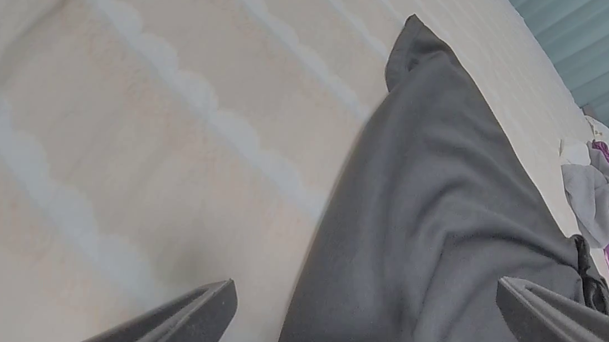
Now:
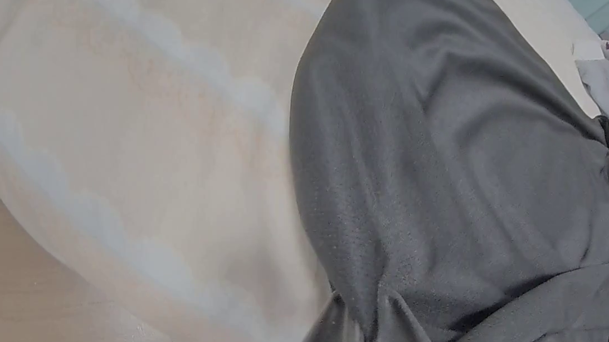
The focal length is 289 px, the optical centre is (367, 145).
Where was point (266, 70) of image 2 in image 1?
[254, 315]
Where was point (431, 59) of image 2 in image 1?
[429, 247]
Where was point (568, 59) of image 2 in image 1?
[555, 163]
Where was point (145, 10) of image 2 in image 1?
[106, 234]
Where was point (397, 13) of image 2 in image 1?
[402, 192]
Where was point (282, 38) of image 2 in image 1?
[272, 262]
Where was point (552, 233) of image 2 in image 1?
out of view
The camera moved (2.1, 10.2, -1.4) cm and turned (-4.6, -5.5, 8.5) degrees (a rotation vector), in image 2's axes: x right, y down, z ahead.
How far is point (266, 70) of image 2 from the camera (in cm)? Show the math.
Match in image 1: (254, 315)
Lens distortion: too large to triangulate
Depth ≈ 12.8 cm
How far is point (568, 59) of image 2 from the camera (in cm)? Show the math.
Match in image 1: (555, 163)
Lens distortion: too large to triangulate
Depth ≈ 44.5 cm
